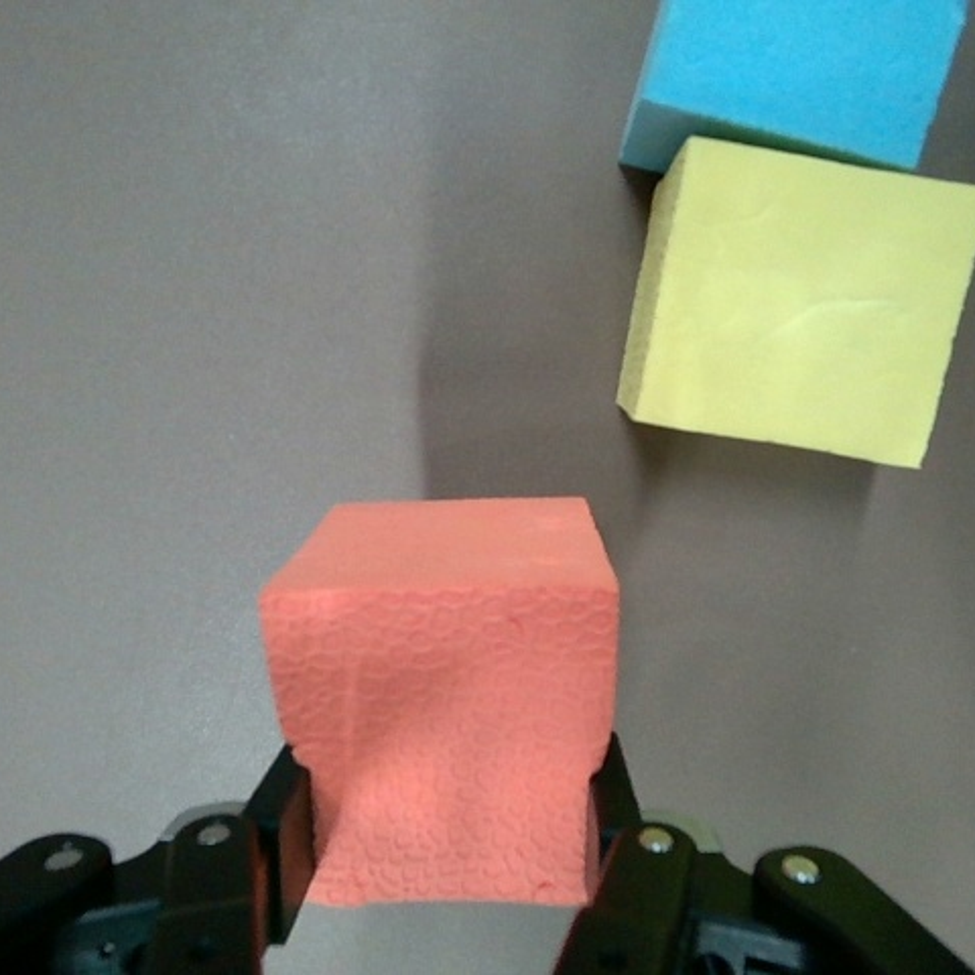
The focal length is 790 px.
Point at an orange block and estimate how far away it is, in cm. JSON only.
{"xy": [441, 634], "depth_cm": 12.8}
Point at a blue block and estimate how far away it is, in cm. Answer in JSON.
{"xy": [837, 80], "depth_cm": 15.9}
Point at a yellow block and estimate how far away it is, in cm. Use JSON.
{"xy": [803, 283], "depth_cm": 16.5}
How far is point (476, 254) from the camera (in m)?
0.220
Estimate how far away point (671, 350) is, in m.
0.169
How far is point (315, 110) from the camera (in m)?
0.212
